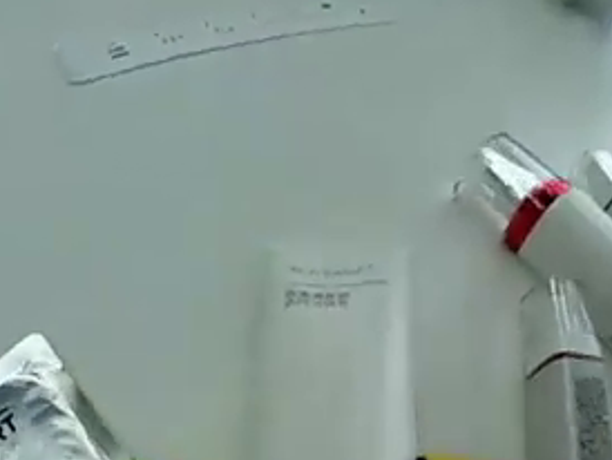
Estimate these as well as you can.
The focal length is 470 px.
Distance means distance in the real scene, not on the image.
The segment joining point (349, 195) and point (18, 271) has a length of 16.1 cm.
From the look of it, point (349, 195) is 23.7 cm from the camera.
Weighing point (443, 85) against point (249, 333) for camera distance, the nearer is point (249, 333).
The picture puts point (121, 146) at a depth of 23.6 cm.
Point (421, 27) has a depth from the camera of 41.5 cm.
